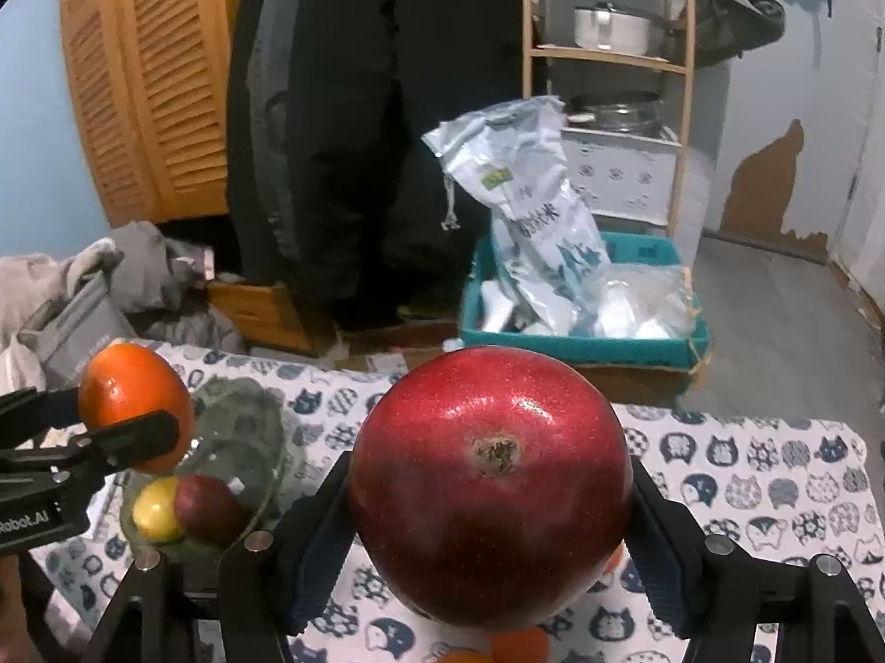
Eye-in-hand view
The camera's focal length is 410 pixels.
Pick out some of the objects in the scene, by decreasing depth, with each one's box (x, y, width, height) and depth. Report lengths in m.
teal plastic basket: [460, 232, 250, 138], 0.701 m
silver metal pot: [566, 90, 96, 47], 0.677 m
white storage box: [563, 126, 117, 101], 0.660 m
white plastic bag: [573, 263, 125, 77], 0.553 m
white plastic bag: [423, 96, 185, 240], 0.532 m
silver metal pot: [574, 2, 90, 54], 0.528 m
dark red fruit: [174, 475, 79, 72], 0.293 m
yellow fruit: [132, 477, 51, 65], 0.289 m

